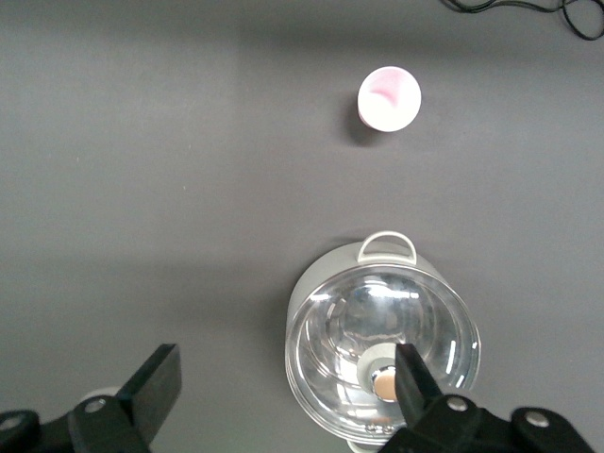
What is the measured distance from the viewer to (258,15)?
50.8cm

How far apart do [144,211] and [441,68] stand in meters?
0.485

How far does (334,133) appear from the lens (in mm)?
534

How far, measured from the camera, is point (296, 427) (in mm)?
616

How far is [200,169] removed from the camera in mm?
544

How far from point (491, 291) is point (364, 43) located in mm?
420

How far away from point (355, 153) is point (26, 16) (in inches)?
19.81

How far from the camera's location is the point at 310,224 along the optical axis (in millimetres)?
556

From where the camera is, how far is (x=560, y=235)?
1.819 feet

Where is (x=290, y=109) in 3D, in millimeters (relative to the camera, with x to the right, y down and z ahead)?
(-21, -172, 529)

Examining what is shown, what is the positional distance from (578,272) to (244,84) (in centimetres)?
58.4

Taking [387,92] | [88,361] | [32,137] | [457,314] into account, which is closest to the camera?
[457,314]

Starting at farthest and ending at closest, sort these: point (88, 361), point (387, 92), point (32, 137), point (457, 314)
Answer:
point (88, 361), point (32, 137), point (387, 92), point (457, 314)

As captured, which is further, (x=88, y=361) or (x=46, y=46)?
(x=88, y=361)

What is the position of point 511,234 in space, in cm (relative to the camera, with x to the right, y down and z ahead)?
(31.7, 1.0, 55.5)

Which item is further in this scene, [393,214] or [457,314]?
[393,214]

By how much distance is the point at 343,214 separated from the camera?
55.3 cm

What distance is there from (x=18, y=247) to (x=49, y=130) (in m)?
0.192

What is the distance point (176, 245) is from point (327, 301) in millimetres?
247

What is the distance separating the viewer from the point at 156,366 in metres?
0.132

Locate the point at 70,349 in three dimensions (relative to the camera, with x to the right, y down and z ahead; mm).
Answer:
(-386, 201, 595)

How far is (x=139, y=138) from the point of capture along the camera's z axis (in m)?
0.537

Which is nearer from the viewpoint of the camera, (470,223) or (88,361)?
(470,223)
